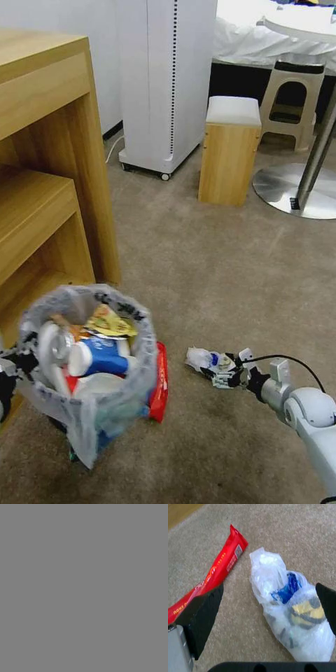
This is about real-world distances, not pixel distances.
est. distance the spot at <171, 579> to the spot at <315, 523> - 0.414 m
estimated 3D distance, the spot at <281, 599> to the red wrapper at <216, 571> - 0.149 m
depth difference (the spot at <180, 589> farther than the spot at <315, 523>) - 0.043 m
